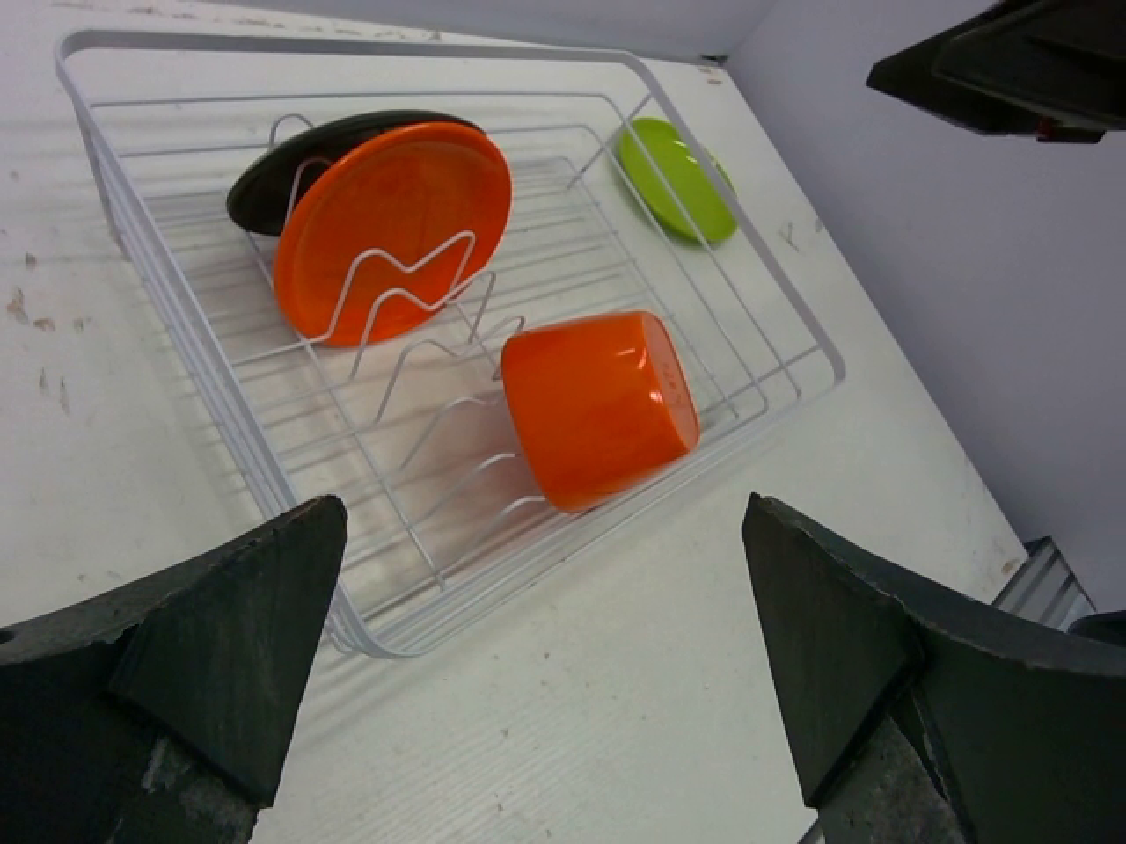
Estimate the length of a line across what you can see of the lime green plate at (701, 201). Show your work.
True size ≈ 14.2 cm
Edges: (633, 124), (709, 240)
Size in pixels = √((709 − 633)² + (240 − 124)²) = 139 px
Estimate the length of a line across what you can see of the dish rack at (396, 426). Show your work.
True size ≈ 40.0 cm
Edges: (288, 39), (608, 531)
Size in pixels = √((608 − 288)² + (531 − 39)²) = 587 px
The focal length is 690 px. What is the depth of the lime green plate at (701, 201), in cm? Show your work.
Distance from the camera = focal length × true size ÷ size in pixels = 690 × 14.2 ÷ 139 = 70.5 cm
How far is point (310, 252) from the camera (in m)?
0.341
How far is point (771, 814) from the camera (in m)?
0.446
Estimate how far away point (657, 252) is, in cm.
63.9
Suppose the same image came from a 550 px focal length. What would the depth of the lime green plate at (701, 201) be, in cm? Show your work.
Distance from the camera = focal length × true size ÷ size in pixels = 550 × 14.2 ÷ 139 = 56.2 cm
